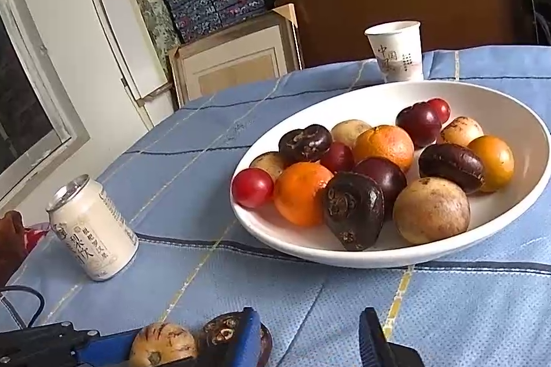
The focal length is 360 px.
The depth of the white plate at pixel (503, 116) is 27 cm.
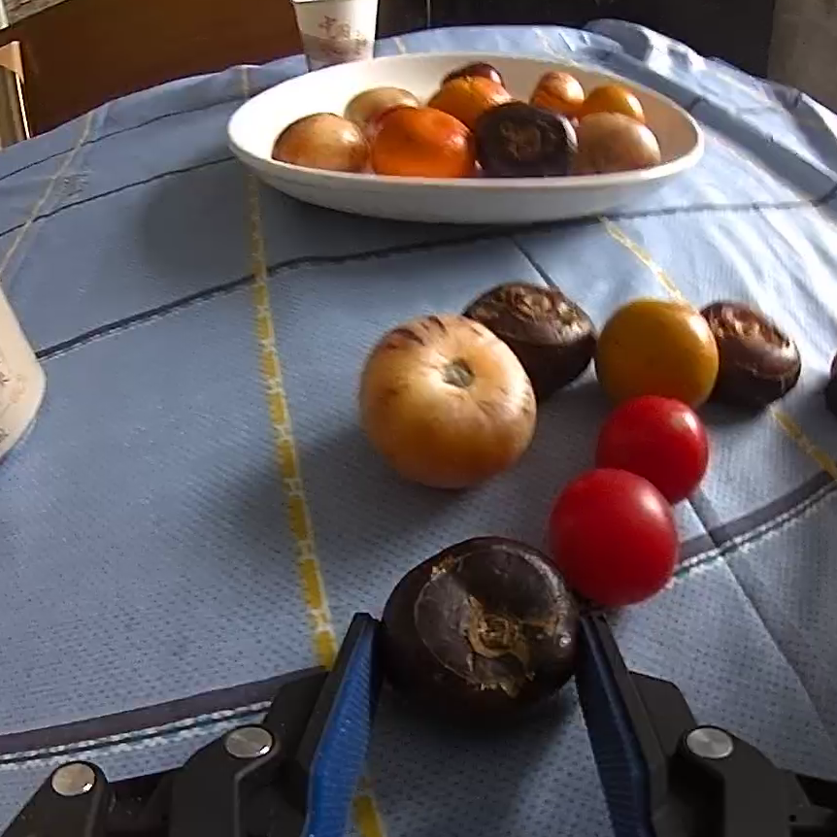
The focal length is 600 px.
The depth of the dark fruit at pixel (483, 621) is 11 cm.
